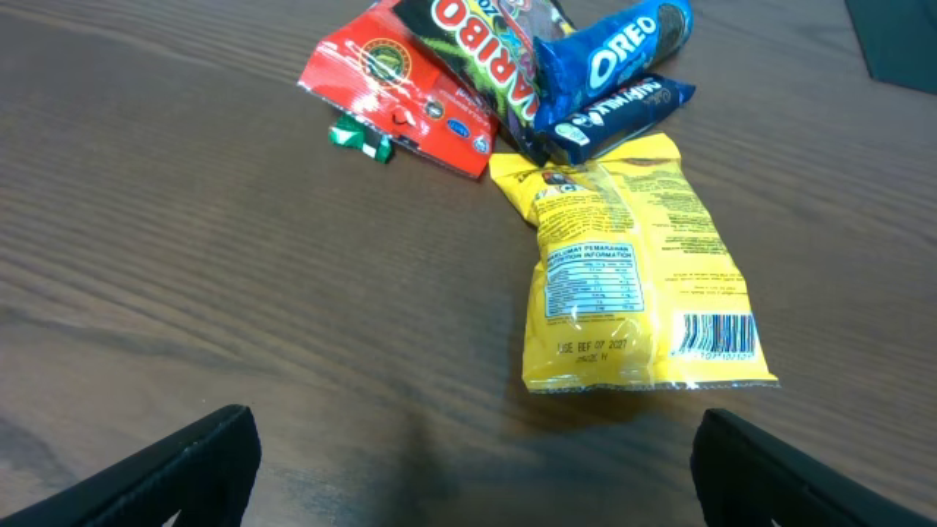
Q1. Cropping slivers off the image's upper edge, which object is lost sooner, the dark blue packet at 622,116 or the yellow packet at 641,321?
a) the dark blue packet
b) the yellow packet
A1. a

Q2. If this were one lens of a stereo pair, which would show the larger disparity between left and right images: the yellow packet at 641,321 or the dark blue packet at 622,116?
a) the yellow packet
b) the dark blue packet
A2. a

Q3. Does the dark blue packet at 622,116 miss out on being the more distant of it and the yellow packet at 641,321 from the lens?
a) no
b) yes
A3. a

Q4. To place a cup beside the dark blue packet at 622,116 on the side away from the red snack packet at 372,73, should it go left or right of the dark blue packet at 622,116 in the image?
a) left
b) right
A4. b

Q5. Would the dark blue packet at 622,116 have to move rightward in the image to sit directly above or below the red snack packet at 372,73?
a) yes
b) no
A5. b

